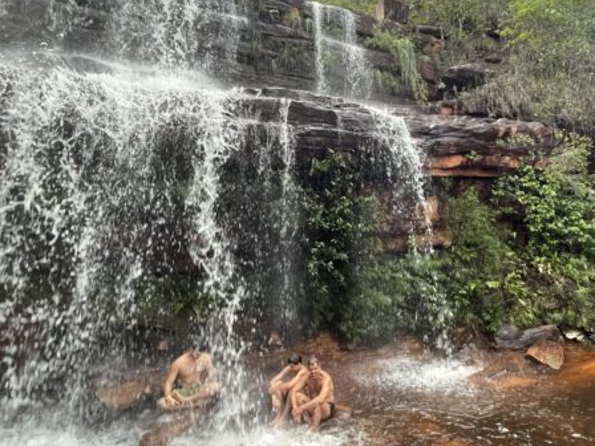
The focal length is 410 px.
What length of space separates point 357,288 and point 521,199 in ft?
12.9

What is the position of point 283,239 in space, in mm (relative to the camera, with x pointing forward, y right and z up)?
(6770, -160, -238)

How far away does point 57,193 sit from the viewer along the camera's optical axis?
18.5 feet

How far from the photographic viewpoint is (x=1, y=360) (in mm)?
5398

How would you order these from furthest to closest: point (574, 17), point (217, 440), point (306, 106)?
point (574, 17)
point (306, 106)
point (217, 440)

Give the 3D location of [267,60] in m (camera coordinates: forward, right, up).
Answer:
(10.96, -0.71, 4.38)

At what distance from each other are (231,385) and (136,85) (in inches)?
184

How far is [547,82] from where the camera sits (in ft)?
32.7

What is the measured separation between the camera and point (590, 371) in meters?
5.72

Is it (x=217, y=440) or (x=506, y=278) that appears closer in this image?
(x=217, y=440)

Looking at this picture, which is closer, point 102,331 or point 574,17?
point 102,331

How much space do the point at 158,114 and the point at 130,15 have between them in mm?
4898

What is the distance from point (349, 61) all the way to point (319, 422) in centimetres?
1010

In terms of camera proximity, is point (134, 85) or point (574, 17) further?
point (574, 17)

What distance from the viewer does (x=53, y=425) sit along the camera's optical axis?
209 inches

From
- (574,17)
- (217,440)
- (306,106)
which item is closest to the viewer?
(217,440)

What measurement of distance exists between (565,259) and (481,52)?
953 cm

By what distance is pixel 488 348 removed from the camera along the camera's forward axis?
21.9ft

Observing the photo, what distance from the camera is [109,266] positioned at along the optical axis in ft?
19.4

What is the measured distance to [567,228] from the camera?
7.35 m

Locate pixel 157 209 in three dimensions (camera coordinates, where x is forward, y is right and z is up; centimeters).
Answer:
(613, -188, 23)

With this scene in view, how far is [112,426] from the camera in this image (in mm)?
5329

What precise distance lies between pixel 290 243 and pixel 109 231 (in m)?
2.51
